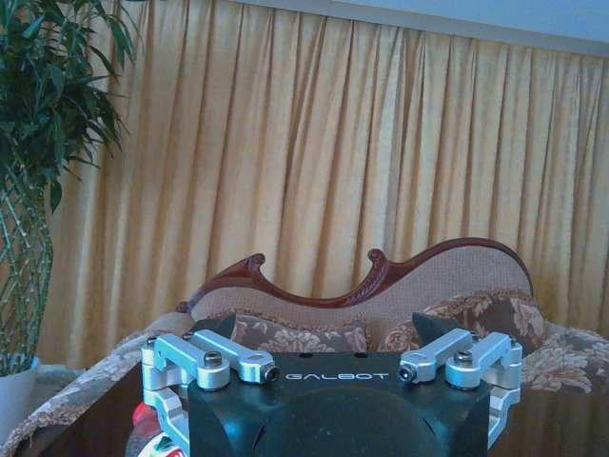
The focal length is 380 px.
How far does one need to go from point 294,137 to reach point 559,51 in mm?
1847

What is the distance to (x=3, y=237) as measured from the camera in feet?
4.931

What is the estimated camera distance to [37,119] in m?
1.456

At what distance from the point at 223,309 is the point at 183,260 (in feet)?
2.527

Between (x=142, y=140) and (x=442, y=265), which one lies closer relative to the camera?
(x=442, y=265)

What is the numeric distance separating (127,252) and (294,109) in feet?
4.278

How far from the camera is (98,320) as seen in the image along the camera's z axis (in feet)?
7.179

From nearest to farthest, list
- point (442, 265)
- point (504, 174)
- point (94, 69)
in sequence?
point (442, 265)
point (94, 69)
point (504, 174)

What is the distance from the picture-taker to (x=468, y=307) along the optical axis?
61.03 inches

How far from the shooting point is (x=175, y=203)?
2.229 m

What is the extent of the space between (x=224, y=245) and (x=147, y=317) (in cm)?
62.2

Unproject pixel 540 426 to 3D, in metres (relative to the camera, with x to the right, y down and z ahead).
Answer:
(0.302, 0.249, 0.480)

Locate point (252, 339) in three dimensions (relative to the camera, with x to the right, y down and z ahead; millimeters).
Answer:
(-206, 409, 1443)

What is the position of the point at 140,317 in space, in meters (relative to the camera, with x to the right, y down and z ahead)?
(-0.986, 0.501, 2.220)

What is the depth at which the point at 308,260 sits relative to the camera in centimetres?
229.0

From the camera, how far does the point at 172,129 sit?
221.8cm

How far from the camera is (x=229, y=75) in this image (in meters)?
2.246

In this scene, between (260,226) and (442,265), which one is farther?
(260,226)

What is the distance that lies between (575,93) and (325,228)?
1.881 metres

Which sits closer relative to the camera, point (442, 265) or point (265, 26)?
point (442, 265)

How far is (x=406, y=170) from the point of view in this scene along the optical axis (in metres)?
2.364

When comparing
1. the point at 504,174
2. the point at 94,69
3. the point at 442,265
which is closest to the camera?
the point at 442,265

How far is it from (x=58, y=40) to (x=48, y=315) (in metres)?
1.462
